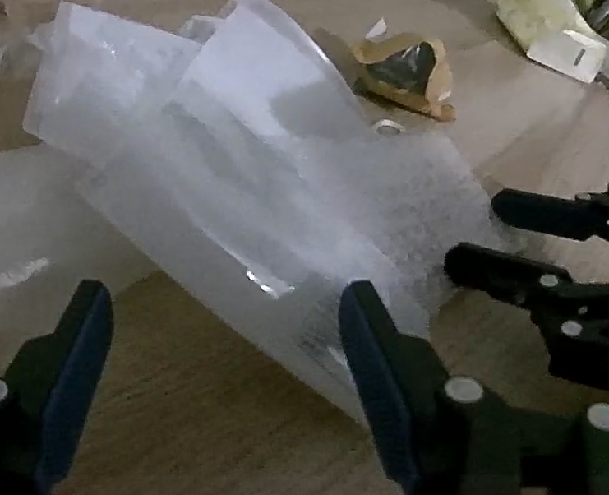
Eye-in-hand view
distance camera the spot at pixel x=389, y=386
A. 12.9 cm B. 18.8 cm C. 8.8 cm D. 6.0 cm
C. 8.8 cm
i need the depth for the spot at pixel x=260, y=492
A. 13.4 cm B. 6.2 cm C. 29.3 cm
A. 13.4 cm
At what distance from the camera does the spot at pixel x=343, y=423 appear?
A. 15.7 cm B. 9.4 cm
A. 15.7 cm
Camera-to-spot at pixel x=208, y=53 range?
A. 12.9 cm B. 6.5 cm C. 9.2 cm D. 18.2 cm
D. 18.2 cm
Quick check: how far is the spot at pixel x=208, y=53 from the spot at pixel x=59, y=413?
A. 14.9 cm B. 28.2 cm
A. 14.9 cm
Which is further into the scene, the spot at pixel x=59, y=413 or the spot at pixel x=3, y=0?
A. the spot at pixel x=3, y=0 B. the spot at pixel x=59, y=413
A. the spot at pixel x=3, y=0
